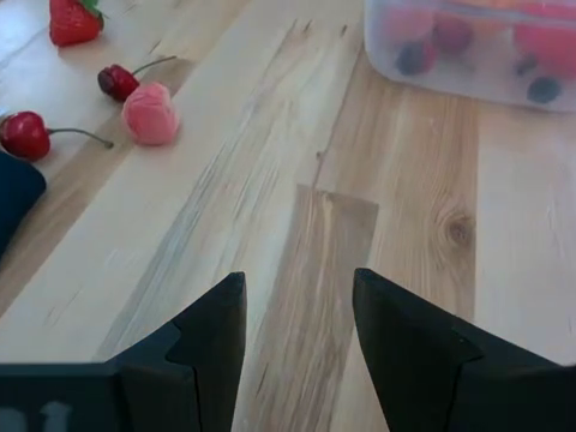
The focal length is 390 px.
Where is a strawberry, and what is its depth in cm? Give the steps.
Pixel: (71, 18)
Edges: (49, 23), (103, 23)
Size in pixels = 103 - 49 = 54 px
True size ≈ 3.5 cm
Depth = focal length · true size / size in pixels = 390 · 3.5 / 54 = 25.3 cm
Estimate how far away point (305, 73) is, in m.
0.248
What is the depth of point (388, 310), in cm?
8.2
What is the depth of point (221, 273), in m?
0.160
